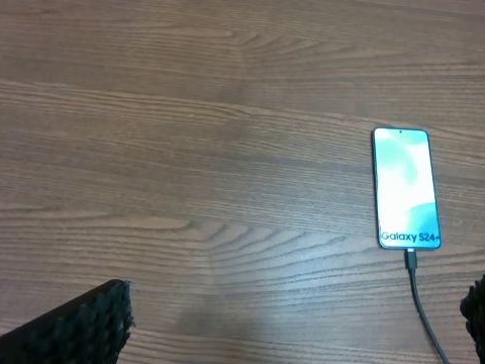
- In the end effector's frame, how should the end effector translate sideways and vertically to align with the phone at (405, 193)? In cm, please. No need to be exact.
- 14 centimetres right; 12 centimetres down
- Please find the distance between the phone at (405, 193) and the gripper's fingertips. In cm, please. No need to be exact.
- 34 centimetres
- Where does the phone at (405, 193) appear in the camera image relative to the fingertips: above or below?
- above
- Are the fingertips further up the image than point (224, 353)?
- yes
